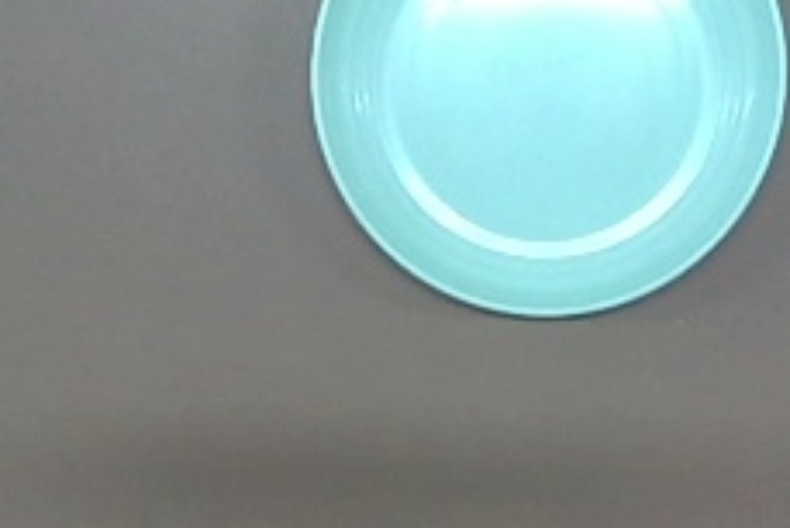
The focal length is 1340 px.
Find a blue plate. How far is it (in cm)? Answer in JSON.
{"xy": [546, 36], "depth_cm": 56.7}
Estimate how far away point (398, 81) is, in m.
0.57
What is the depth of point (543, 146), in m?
0.58
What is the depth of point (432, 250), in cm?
57.7
